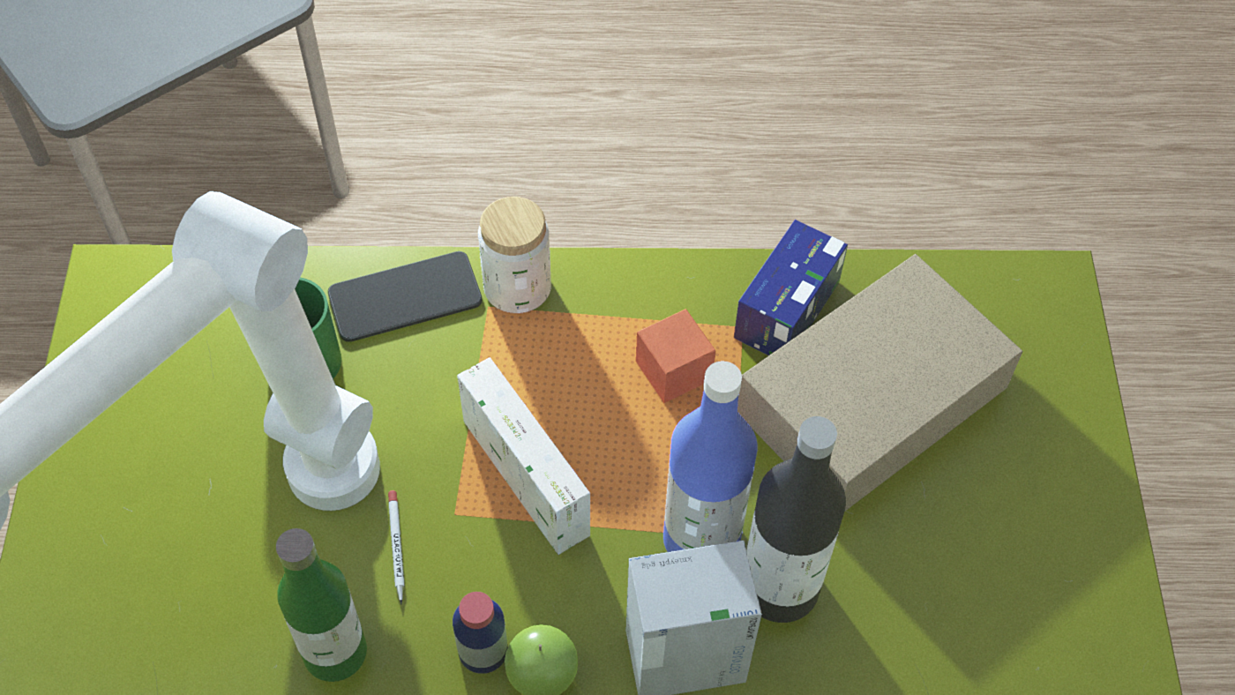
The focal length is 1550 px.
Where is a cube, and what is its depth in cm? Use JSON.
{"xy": [674, 354], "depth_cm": 156.4}
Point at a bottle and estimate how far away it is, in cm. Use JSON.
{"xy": [710, 467], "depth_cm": 133.4}
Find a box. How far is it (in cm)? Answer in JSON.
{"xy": [692, 618], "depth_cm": 130.0}
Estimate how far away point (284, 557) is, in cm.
125.2
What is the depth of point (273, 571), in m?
1.495
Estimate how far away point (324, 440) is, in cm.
142.9
